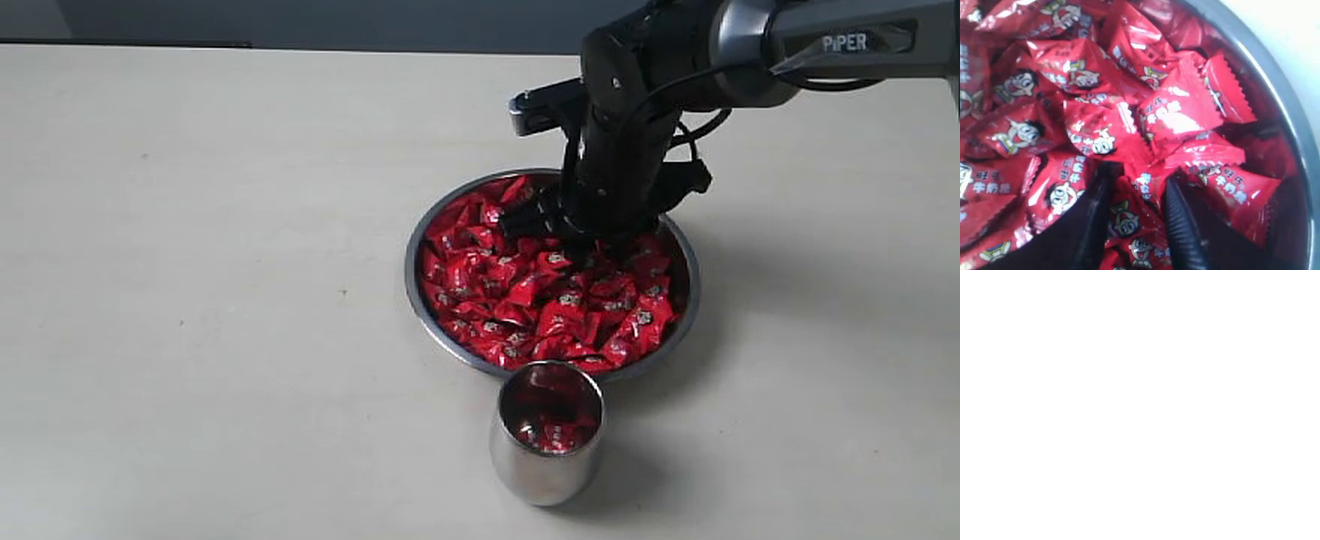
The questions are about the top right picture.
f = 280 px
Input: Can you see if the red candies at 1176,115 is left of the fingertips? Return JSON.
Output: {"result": false}
